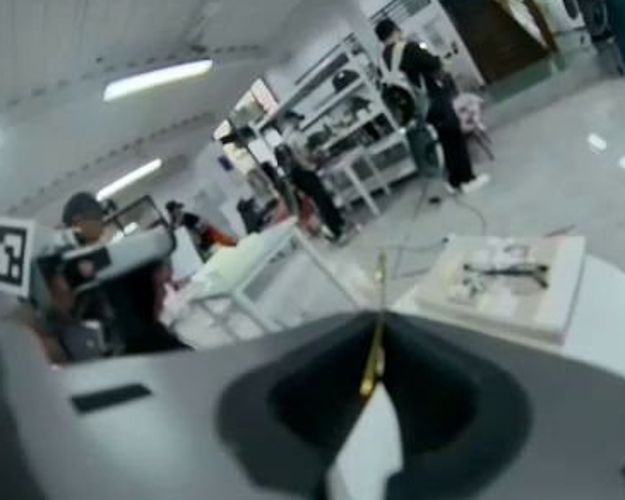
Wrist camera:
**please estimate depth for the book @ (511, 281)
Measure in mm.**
Its depth is about 317 millimetres.

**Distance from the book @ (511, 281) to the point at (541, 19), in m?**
They're about 5.139 metres apart.

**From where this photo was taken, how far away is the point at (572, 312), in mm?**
Approximately 235 millimetres.

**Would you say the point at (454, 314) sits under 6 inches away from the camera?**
no

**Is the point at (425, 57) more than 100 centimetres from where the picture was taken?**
yes

